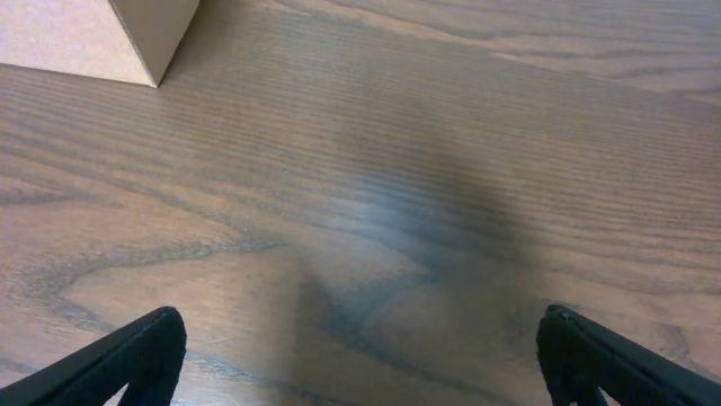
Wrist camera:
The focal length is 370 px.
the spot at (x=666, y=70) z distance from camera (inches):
11.3
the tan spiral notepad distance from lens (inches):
Not in the image.
